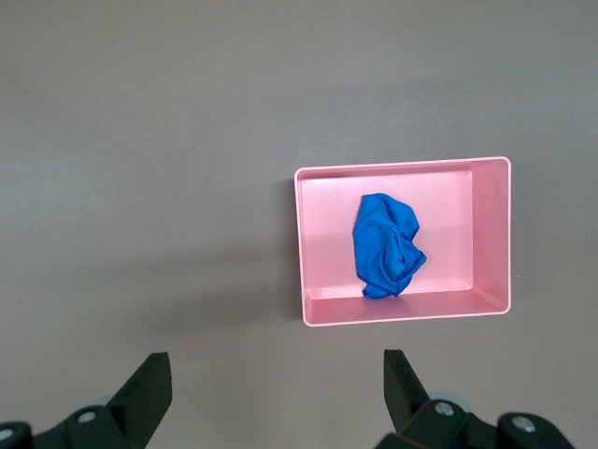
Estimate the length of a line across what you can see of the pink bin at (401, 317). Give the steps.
True size ≈ 32.9 cm
Edges: (299, 247), (509, 235)
Apparent size = √((509 − 299)² + (247 − 235)²) = 210 px
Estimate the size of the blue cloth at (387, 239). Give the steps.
True size ≈ 17.4 cm
Edges: (382, 194), (395, 297)
Apparent size = √((395 − 382)² + (297 − 194)²) = 104 px
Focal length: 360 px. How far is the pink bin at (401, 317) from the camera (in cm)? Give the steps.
Depth = focal length × true size / apparent size = 360 × 32.9 / 210 = 56.4 cm
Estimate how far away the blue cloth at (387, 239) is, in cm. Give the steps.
Depth = focal length × true size / apparent size = 360 × 17.4 / 104 = 60.2 cm
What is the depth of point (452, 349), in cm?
65.1
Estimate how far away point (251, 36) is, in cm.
58.8
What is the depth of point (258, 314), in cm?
64.1
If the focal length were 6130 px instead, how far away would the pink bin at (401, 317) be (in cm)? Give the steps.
Depth = focal length × true size / apparent size = 6130 × 32.9 / 210 = 960.4 cm
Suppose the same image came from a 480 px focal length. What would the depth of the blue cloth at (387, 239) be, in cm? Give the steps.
Depth = focal length × true size / apparent size = 480 × 17.4 / 104 = 80.3 cm
